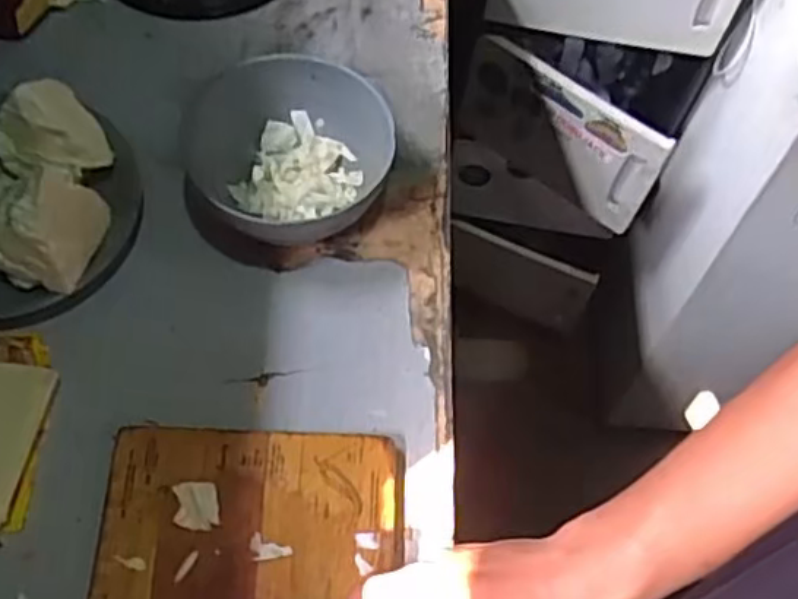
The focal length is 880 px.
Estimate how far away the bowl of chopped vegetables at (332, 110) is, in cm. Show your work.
Endpoints: (179, 150), (396, 150)
Actual size: about 17.5 cm
Size in the image = 396 - 179 = 217 px
Distance = focal length * actual size / size in the image = 880 * 17.5 / 217 = 71.0 cm
